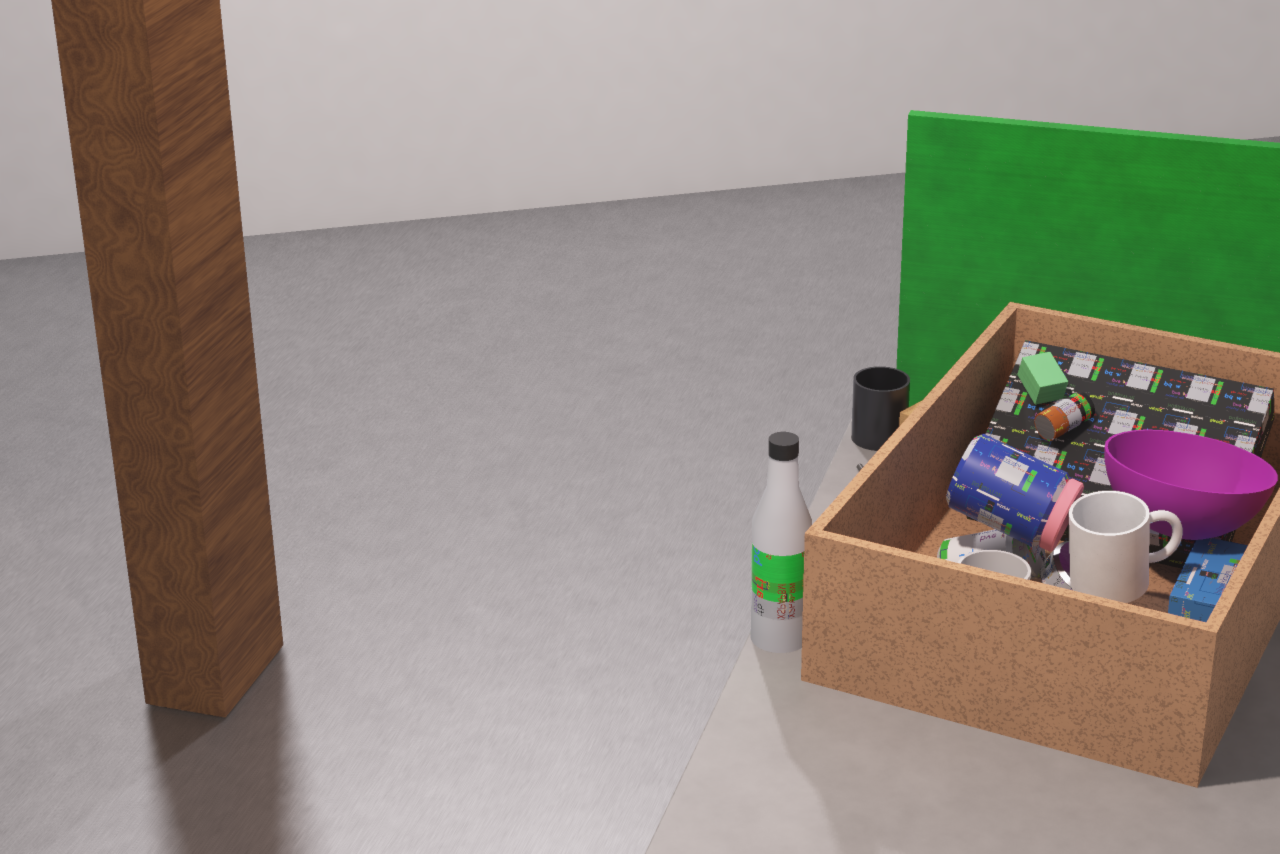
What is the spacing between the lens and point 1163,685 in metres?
2.076

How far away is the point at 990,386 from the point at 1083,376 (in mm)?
111

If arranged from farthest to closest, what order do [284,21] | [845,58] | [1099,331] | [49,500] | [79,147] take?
[845,58]
[284,21]
[49,500]
[79,147]
[1099,331]

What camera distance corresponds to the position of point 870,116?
224.15 inches

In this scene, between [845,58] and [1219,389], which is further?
[845,58]

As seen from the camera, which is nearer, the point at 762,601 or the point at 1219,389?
the point at 762,601

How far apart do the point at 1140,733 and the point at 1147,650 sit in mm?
91

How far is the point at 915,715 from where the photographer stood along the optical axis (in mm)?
2214

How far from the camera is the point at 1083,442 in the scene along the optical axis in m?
2.508

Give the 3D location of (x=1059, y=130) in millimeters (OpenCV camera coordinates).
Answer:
(537, -379, 2908)

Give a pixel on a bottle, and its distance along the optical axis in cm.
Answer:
[779, 551], 225.9 cm

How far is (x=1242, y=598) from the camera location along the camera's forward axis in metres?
2.116

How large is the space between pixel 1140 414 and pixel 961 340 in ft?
1.926

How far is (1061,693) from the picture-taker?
213.2 centimetres

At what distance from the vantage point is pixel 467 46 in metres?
5.373

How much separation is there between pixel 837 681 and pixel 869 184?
3.591 metres

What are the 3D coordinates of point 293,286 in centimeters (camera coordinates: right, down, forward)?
(-79.2, -32.1, 519.2)

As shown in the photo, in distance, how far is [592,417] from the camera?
4.596 meters
